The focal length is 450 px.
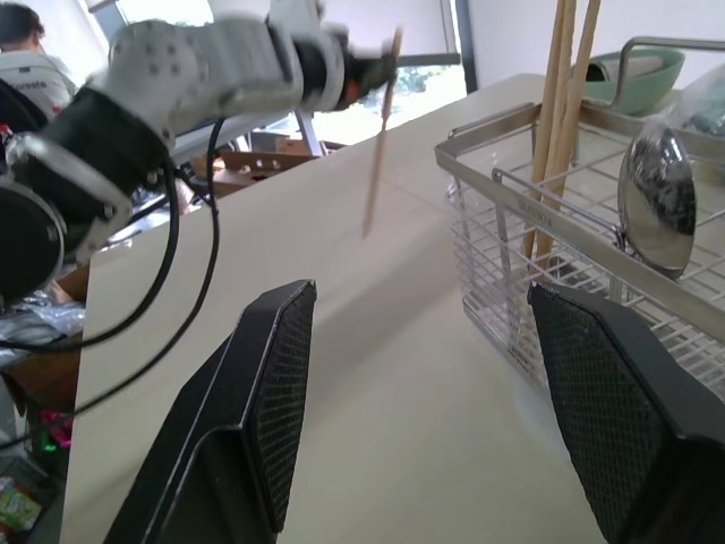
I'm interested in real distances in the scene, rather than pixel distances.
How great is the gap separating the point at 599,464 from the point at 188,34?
0.930 feet

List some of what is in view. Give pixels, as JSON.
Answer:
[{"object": "person", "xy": [24, 26]}]

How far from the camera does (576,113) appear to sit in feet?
0.860

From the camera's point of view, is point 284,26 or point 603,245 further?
point 284,26

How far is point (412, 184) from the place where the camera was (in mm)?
557

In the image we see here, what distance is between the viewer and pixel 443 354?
320 millimetres

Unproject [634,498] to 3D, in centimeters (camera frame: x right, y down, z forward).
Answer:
(3.9, 3.2, 6.2)

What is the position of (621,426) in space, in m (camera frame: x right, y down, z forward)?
(0.039, 0.023, 0.065)

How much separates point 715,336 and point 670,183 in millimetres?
46

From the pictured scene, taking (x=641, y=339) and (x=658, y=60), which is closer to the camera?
(x=641, y=339)

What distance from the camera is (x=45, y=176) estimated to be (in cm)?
22.3

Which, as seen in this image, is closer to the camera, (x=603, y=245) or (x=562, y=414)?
(x=562, y=414)

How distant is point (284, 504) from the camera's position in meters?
0.071

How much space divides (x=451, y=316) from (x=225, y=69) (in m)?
0.234

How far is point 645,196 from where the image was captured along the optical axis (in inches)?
5.47

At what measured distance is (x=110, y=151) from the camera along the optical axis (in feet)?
0.778

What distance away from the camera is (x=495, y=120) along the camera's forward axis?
26.6 centimetres

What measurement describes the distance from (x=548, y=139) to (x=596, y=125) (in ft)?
0.090
